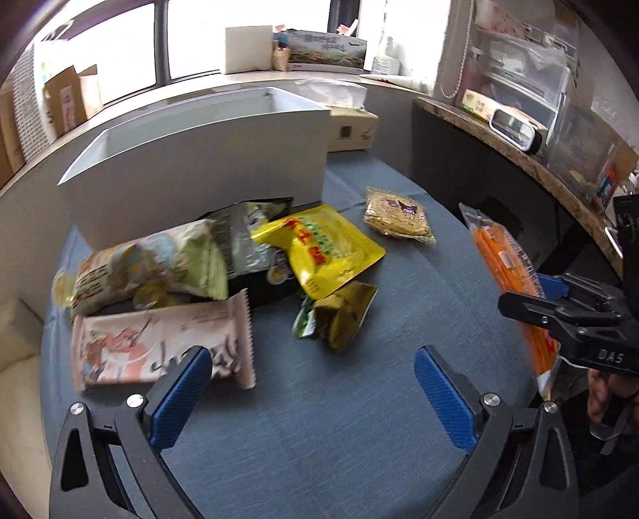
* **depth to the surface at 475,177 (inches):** 37.0
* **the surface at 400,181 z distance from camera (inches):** 14.1
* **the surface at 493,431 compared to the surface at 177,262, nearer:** surface at 493,431
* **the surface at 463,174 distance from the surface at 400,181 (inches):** 31.4
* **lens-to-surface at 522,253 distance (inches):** 6.1
